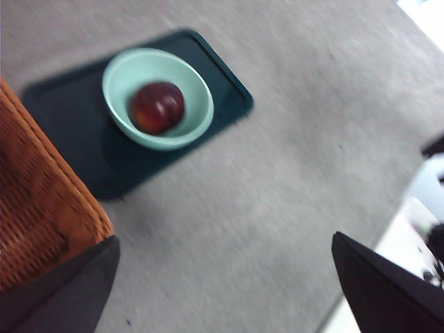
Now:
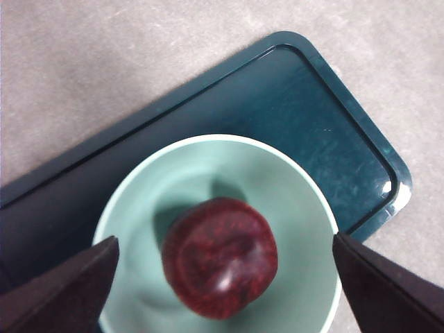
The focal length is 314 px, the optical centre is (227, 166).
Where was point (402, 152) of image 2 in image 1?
[250, 91]
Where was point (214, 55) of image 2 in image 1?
[150, 36]
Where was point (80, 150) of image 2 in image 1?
[79, 69]
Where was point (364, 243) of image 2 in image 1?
[232, 128]
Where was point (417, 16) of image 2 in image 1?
[257, 32]
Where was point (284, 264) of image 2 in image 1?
[190, 121]
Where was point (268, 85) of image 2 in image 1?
[180, 53]
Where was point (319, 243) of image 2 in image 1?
[205, 104]
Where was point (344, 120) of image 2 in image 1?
[220, 73]
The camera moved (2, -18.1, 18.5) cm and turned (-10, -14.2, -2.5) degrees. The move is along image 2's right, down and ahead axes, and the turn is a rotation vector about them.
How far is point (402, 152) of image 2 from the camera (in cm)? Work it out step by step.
Match in image 1: (250, 91)
Lens distortion: small
With the camera's turn undone = (250, 91) rotated by (10, 14.2, 2.5) degrees = (341, 27)
Disparity in y = 27 - 152 = -125 px
Pixels from centre = 27 - 166 = -139 px
Depth = (focal length · move down - pixels from centre · move ahead) / disparity = (314 · (-18.1) - (-139) · 18.5) / (-125) = (-5683.4 - (-2571.5)) / (-125) = -3111.9 / (-125) = 24.9 cm
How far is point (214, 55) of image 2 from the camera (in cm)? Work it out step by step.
Match in image 1: (150, 36)
Lens distortion: small
With the camera's turn undone = (150, 36) rotated by (10, 14.2, 2.5) degrees = (233, -31)
Disparity in y = -31 - 55 = -86 px
Pixels from centre = -31 - 166 = -197 px
Depth = (focal length · move down - pixels from centre · move ahead) / disparity = (314 · (-18.1) - (-197) · 18.5) / (-86) = (-5683.4 - (-3644.5)) / (-86) = -2038.9 / (-86) = 23.7 cm
